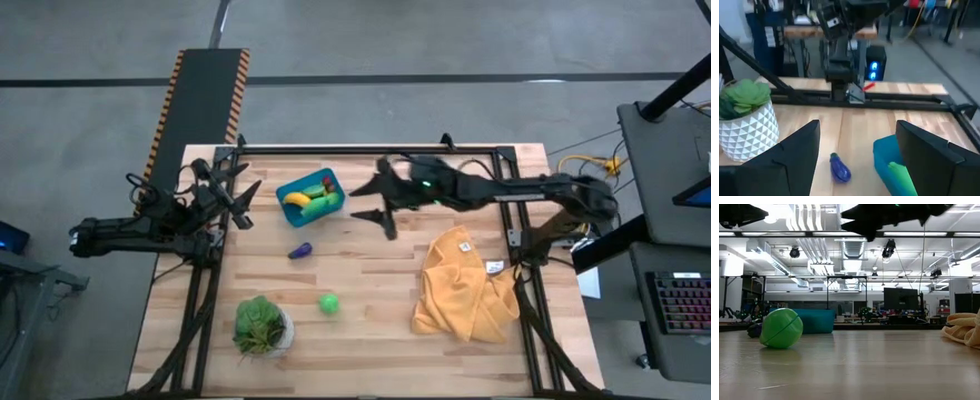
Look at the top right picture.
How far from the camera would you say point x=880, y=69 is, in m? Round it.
2.03 meters
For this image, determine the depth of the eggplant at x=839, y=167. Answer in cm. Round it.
36 centimeters
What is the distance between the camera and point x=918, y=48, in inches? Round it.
153 inches
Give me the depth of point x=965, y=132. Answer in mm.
500 millimeters
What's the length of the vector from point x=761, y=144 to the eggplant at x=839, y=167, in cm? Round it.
18 centimeters
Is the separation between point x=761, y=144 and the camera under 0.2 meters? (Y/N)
N
